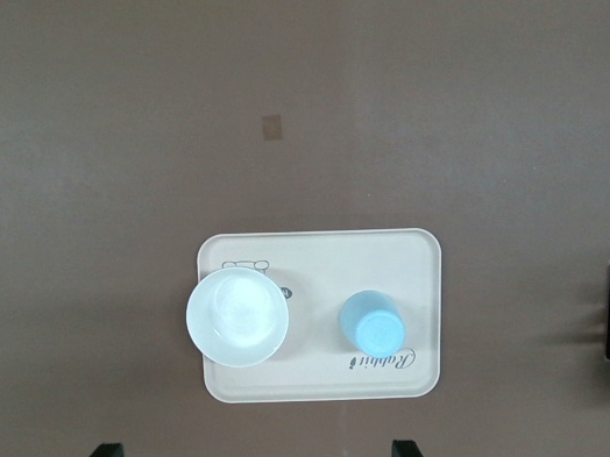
[request] Should an alarm that triggers when the blue cup is left of the gripper in the camera view stay silent?
[reply] yes
[request] Which of left or right would make the claim 'the blue cup isn't on the gripper's ___' the truth, judging by the camera view?
[reply] left
